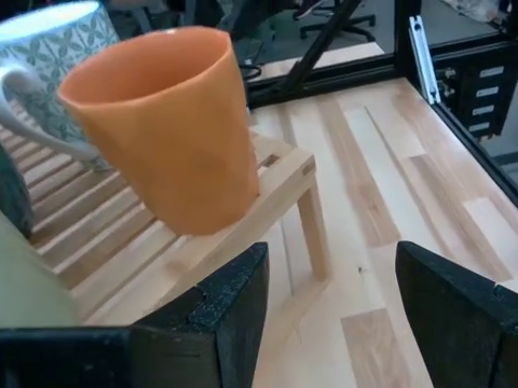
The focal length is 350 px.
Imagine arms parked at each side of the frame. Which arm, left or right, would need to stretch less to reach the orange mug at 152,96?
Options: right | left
left
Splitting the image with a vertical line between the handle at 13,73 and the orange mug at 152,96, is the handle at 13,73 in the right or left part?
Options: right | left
left
